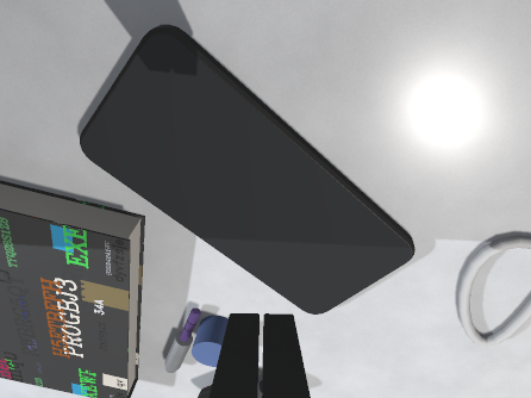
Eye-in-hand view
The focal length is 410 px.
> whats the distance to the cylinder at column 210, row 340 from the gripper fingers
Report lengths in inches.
about 6.0 inches
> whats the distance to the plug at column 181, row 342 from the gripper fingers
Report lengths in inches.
about 7.1 inches
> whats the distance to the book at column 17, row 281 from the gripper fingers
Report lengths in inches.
about 7.4 inches
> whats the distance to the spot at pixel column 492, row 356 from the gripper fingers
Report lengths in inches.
about 8.5 inches
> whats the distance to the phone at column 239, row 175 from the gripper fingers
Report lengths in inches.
about 3.9 inches
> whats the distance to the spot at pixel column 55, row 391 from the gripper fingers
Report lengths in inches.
about 12.5 inches
